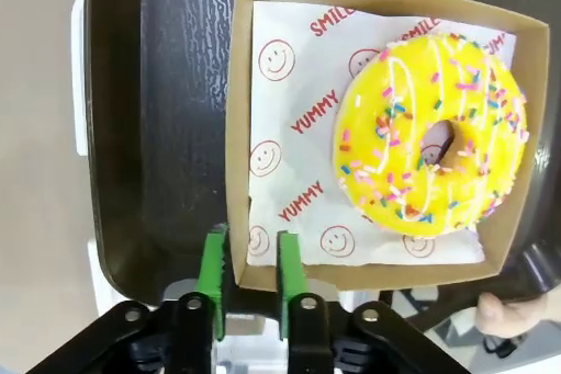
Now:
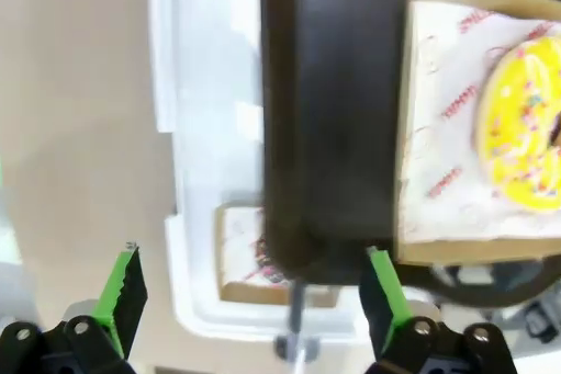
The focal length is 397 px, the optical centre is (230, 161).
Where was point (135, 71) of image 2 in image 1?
[57, 95]
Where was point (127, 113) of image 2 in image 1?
[50, 137]
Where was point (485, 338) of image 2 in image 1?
on the gripper
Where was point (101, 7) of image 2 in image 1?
[26, 29]
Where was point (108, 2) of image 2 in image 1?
[32, 25]
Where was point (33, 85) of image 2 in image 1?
out of view
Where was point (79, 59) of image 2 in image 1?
[5, 82]
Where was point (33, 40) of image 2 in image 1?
out of view
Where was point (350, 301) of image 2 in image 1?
[281, 327]
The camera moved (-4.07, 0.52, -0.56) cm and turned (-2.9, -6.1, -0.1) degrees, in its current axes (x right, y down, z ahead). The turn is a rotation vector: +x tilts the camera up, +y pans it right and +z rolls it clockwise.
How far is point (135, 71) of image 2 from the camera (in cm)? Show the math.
Same point in image 1: (57, 95)
Lens distortion: too large to triangulate
Depth by eye ≈ 41.7 cm
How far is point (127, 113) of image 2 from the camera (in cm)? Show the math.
Same point in image 1: (50, 137)
Lens distortion: too large to triangulate
Depth by eye ≈ 43.5 cm
